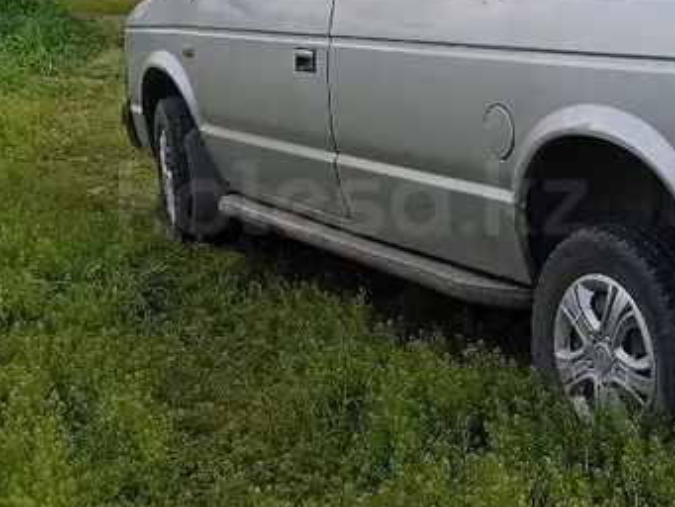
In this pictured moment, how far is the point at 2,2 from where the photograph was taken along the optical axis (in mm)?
14348

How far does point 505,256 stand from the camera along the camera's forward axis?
4.51 metres

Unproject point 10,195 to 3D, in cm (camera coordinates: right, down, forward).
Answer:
(-170, -30, 753)

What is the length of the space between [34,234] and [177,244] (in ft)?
2.10

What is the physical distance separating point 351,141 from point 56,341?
1248 mm

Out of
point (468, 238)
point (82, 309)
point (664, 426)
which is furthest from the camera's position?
point (82, 309)

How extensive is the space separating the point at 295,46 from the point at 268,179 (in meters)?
0.71

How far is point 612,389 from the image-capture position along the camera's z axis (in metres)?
4.04

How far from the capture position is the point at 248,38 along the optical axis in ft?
18.8

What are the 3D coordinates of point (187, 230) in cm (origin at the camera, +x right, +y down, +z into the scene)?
(-70, -11, 673)

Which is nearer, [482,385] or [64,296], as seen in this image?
[482,385]

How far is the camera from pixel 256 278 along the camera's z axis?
6.07 metres

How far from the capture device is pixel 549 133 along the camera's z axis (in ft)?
13.4

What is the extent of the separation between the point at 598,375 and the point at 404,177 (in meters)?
1.09

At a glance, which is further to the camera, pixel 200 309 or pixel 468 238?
pixel 200 309

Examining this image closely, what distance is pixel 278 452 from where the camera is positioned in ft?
14.1

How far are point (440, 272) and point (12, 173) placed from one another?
4.00 meters

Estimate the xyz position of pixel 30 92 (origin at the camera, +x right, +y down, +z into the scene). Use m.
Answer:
(-2.43, -1.28, 11.43)

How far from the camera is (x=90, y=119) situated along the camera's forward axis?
1022 centimetres

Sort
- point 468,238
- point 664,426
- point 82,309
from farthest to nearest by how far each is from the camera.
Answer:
point 82,309 → point 468,238 → point 664,426

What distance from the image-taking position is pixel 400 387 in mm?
4328

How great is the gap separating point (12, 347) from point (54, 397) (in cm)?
63
